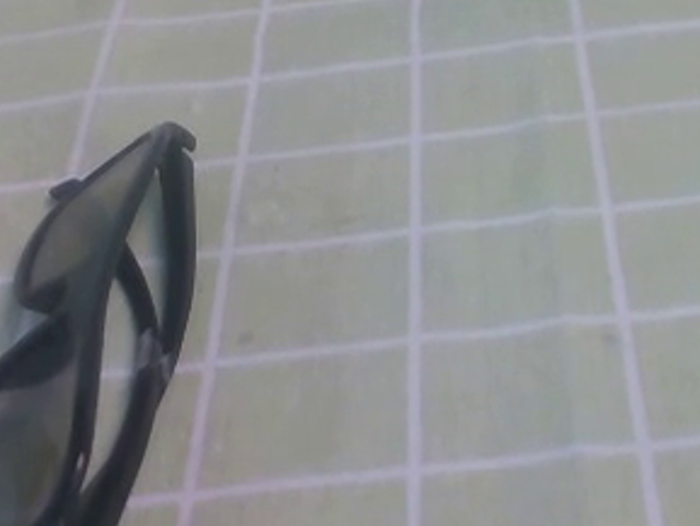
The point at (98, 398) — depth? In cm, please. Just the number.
33.0
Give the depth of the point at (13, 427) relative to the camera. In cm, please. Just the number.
34.2
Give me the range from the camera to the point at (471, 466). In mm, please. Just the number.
320
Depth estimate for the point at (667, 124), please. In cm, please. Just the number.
40.0
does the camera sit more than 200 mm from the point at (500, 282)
Yes
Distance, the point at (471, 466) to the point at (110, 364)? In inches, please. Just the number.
3.9
